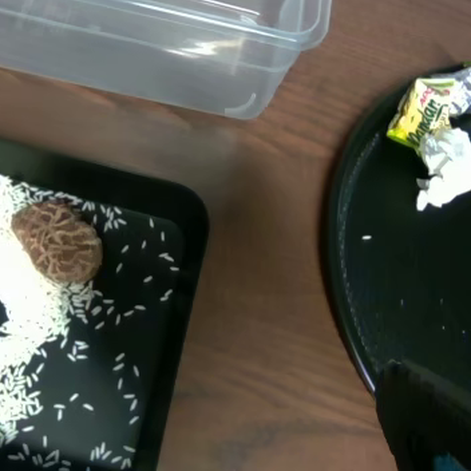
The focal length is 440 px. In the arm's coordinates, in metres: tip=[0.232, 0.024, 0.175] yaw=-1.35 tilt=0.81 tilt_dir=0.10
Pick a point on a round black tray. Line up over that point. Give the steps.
Round black tray: at (467, 283)
Going straight down, the gripper lands at: (133, 386)
Gap right in the image ≈ 0.237 m
Gap up in the image ≈ 0.073 m
Image right, in the arm's axes = (cos(yaw), sin(yaw)) = (cos(-1.35), sin(-1.35)) = (0.219, -0.976)
Image up, in the arm's axes = (-sin(yaw), cos(yaw)) = (0.976, 0.219)
Move = gap right · image right + gap up · image up = 0.237 · (0.219, -0.976) + 0.073 · (0.976, 0.219) = (0.123, -0.215) m
Target = tip + move = (0.232, 0.024) + (0.123, -0.215) = (0.355, -0.191) m
Length of the move = √(0.123² + (-0.215)²) = 0.248 m
Lined up to begin with (within 0.02 m)? 0.248 ≥ 0.02, so no
